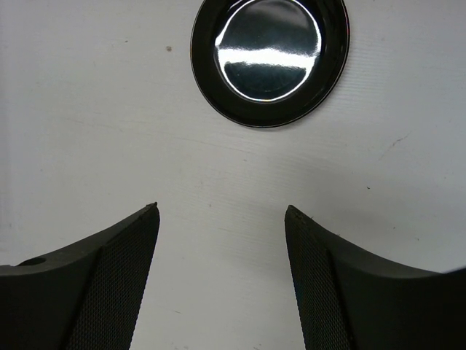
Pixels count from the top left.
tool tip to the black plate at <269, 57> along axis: 0.187 meters
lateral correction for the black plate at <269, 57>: right
